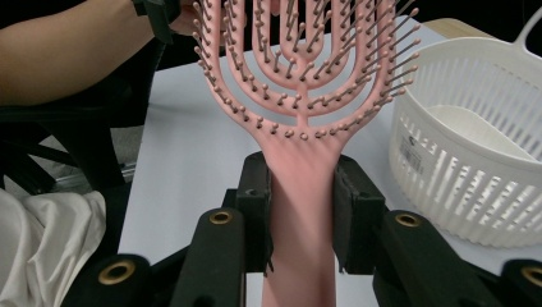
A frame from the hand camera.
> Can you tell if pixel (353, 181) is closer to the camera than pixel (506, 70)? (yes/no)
yes
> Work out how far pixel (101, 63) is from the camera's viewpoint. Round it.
around 33cm
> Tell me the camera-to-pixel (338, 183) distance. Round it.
around 8cm
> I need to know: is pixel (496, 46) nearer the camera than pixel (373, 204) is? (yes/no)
no
